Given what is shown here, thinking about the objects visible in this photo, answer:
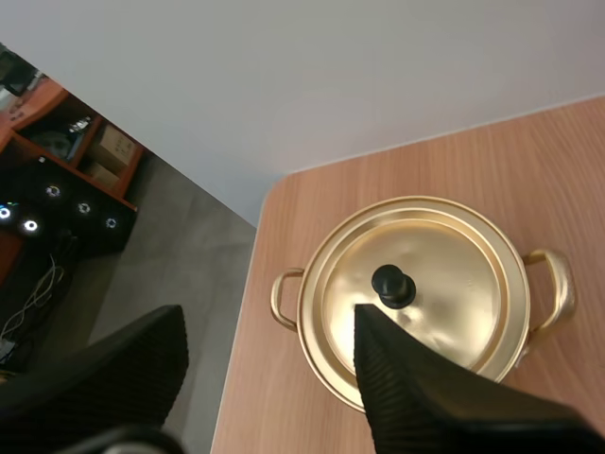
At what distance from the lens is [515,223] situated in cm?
32.4

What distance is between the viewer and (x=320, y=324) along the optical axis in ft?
0.983

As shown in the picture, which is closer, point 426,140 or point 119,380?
point 119,380

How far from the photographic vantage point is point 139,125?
44.9 centimetres

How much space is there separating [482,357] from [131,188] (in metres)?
2.491

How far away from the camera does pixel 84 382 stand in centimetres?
6.8

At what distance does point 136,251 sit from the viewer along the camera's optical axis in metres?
1.968

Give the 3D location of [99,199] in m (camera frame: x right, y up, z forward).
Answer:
(-1.206, 0.156, 2.104)

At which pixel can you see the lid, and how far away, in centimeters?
[444,275], 25.8 centimeters

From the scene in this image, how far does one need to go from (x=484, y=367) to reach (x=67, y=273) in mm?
2476

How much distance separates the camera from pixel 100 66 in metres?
0.377

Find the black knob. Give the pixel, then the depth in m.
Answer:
(392, 287), 0.247 m

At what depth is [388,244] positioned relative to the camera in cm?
29.4

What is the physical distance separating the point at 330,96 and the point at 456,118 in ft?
0.442

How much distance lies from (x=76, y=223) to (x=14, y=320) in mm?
591

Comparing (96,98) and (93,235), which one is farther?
(93,235)

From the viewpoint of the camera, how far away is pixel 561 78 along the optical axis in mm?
333

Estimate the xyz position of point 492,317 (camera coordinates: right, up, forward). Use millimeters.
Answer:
(116, -58, 232)
